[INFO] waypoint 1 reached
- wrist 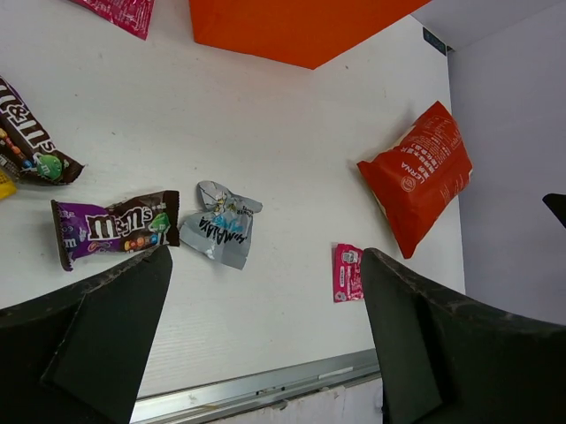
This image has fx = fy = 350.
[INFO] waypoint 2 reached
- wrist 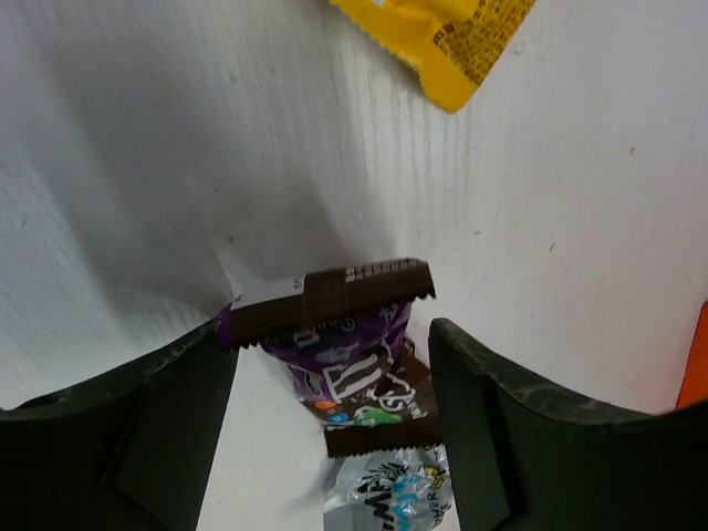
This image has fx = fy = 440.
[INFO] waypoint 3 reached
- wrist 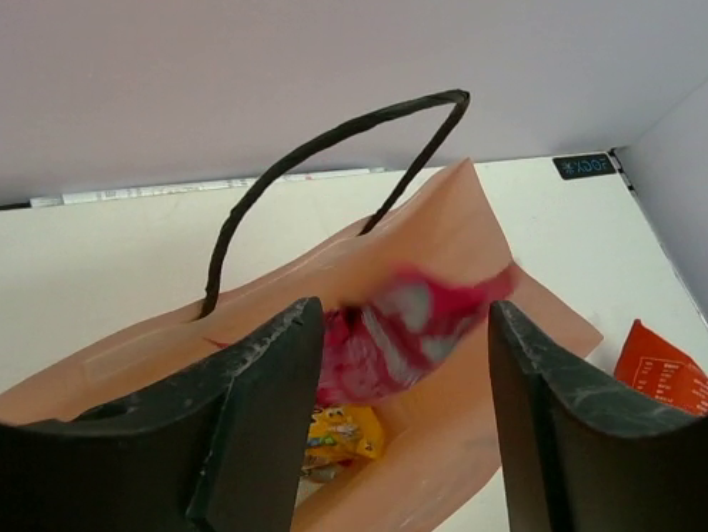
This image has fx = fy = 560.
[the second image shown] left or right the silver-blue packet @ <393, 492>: right
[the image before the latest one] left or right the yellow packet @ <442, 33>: right
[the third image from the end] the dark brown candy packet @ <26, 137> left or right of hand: left
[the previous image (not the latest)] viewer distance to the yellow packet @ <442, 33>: 10 centimetres
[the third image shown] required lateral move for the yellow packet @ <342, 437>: left
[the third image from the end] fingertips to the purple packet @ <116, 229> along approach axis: 11 centimetres
